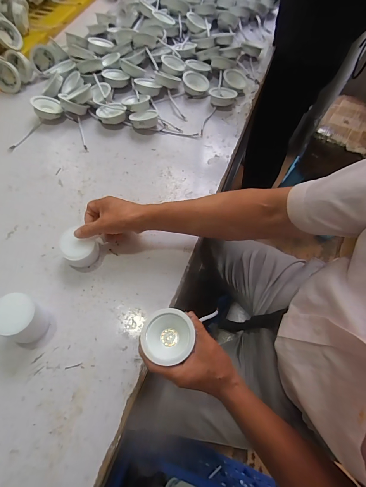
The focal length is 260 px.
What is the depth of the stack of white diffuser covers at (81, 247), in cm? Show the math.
Endpoints: (58, 244), (102, 244)
Real span: about 7.7 cm
Span in pixels = 102 - 58 = 44 px
Depth = focal length * real span / span in pixels = 260 * 7.7 / 44 = 45.5 cm
